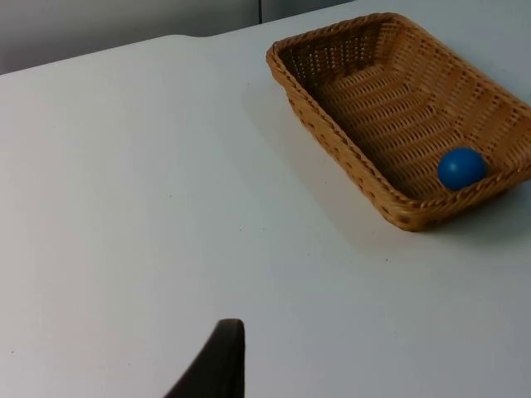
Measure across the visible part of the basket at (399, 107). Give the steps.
Physical size: about 18.0 cm
Edges: (340, 165), (461, 58)
Size in the image = sqrt((461 - 340)^2 + (165 - 58)^2) = 162 px
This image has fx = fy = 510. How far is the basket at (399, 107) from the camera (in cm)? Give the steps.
Distance from the camera = focal length * physical size / size in the image = 510 * 18.0 / 162 = 56.7 cm
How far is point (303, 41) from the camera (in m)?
0.59
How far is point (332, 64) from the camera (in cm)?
62.4
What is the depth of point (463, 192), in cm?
43.8
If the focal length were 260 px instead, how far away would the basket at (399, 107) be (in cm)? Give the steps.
Distance from the camera = focal length * physical size / size in the image = 260 * 18.0 / 162 = 28.9 cm
